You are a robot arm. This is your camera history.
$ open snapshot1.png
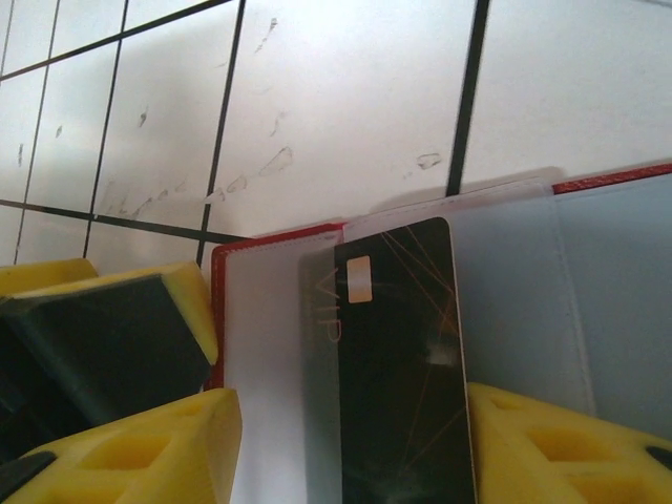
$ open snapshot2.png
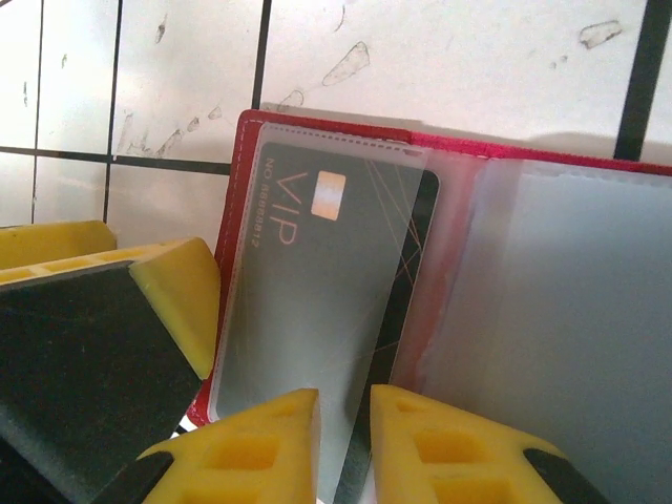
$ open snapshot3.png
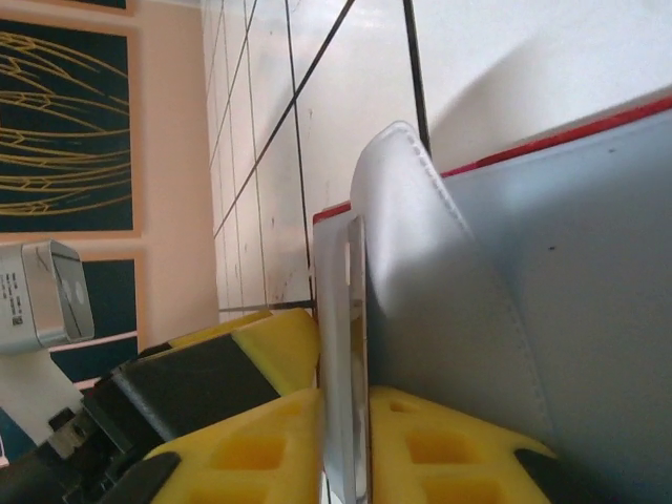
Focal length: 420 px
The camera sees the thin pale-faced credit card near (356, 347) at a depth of 10.1cm.
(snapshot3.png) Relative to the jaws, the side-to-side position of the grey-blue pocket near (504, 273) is 2.9cm to the right.
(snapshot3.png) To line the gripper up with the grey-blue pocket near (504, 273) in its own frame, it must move 3.6cm up.
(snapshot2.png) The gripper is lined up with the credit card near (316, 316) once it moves 0.7cm to the left and 1.3cm up.
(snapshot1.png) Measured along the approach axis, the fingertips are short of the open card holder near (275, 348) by 4.0cm.
